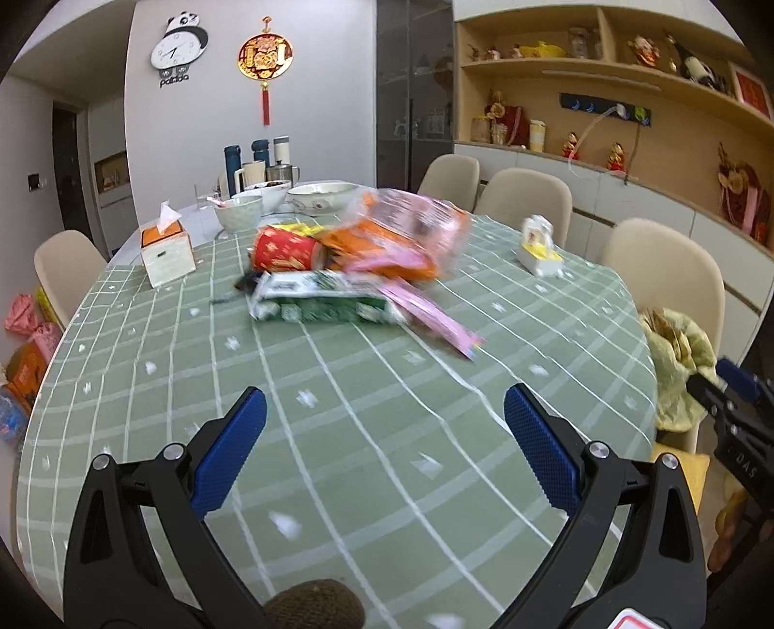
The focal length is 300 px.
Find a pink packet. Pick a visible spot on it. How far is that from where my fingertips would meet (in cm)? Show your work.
Where the fingertips would meet: pixel (383, 385), depth ≈ 13.1 cm
Pink packet: pixel (399, 291), depth ≈ 29.5 cm
Ahead = object depth - fingertip depth = 29.5 - 13.1 = 16.4 cm
Right of the fingertips ≈ 1.6 cm
Down from the fingertips ≈ -5.2 cm
Distance = sqrt(ahead^2 + right^2 + down^2) = sqrt(16.4^2 + 1.6^2 + (-5.2)^2) = 17.3 cm
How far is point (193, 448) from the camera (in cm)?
6.6
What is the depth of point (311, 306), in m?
0.298
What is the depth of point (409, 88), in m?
1.515
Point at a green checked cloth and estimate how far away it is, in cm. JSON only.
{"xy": [385, 477], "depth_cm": 16.5}
